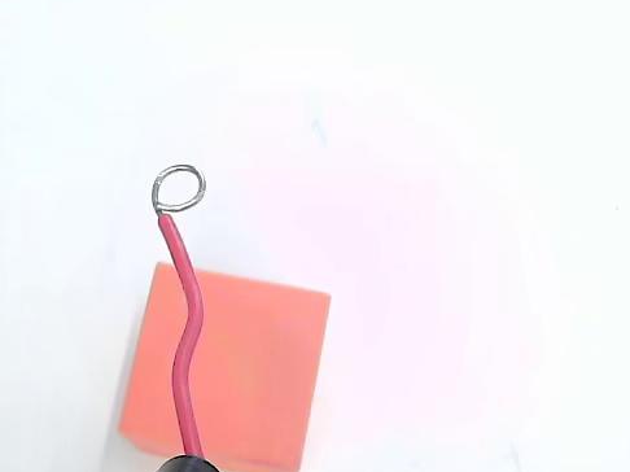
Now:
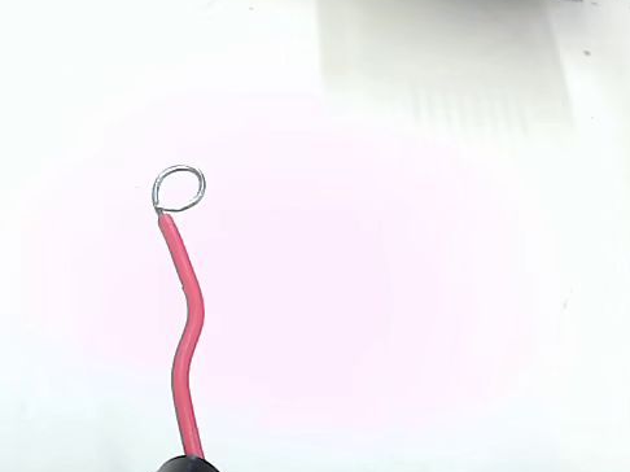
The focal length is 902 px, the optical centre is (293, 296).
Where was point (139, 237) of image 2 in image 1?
out of view
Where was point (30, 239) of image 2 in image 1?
out of view
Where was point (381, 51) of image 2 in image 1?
out of view
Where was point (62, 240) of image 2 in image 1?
out of view
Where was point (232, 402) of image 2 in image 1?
out of view
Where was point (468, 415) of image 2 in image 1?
out of view
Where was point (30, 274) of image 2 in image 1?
out of view
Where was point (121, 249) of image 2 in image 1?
out of view
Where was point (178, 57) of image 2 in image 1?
out of view
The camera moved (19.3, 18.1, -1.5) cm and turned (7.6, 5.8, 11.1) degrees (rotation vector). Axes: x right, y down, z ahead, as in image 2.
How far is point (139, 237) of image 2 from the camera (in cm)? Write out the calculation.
Match in image 1: out of view, so can't triangulate
Depth by eye ≈ 26.1 cm
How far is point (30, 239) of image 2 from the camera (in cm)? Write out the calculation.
Match in image 1: out of view, so can't triangulate
Depth by eye ≈ 25.8 cm
